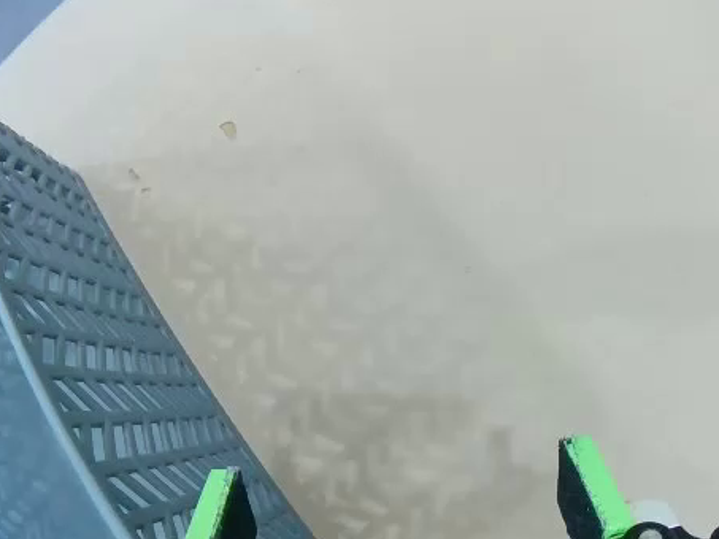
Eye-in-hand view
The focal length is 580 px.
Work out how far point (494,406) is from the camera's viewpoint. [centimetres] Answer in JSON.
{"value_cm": 23.8}

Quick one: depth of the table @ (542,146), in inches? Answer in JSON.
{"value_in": 10.0}

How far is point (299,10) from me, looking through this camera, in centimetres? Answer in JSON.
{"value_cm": 29.5}

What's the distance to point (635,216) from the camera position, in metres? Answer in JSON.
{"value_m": 0.240}

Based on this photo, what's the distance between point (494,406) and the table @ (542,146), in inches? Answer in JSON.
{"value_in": 4.8}

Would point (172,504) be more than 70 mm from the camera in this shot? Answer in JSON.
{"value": true}

